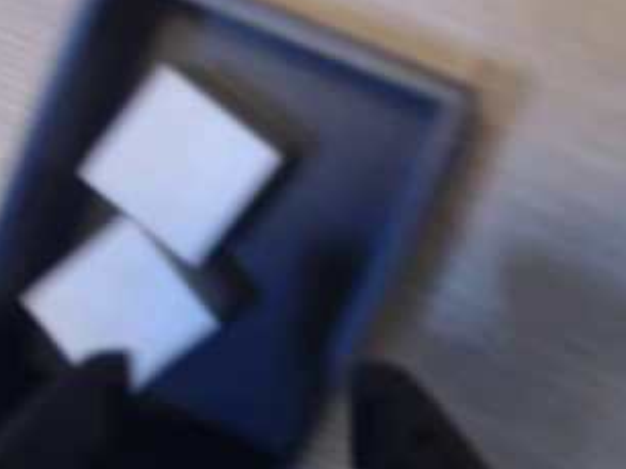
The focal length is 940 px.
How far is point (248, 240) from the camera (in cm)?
15.6
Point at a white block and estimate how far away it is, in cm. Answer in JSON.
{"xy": [174, 162], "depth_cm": 14.6}
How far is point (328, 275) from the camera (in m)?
0.155
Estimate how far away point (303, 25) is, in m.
0.143
